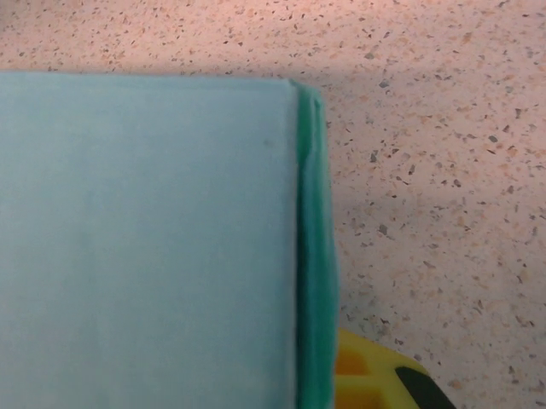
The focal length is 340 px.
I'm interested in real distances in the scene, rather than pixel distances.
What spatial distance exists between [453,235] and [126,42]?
0.20 m

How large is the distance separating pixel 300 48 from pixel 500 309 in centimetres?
14.2

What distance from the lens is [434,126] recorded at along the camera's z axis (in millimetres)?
141

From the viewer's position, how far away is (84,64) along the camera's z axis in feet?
0.62

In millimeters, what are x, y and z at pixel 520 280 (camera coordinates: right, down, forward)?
(88, 26, 118)

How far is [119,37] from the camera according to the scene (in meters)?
0.19

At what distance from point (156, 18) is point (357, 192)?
0.15 meters

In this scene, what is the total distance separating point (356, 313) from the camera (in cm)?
12.5

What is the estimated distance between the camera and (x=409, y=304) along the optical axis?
0.402 ft

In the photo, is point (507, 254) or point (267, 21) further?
point (267, 21)

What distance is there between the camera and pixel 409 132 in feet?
0.47

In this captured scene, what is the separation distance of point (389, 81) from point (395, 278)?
0.289 feet

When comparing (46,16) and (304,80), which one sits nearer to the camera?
(304,80)

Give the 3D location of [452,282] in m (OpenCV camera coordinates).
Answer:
(0.066, 0.027, 0.122)

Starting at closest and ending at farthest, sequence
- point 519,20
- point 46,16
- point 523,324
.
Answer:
point 523,324 → point 519,20 → point 46,16

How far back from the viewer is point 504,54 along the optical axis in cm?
14.5

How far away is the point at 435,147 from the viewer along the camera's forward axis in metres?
0.14

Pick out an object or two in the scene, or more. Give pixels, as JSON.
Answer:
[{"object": "raised teal panel", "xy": [145, 247]}]
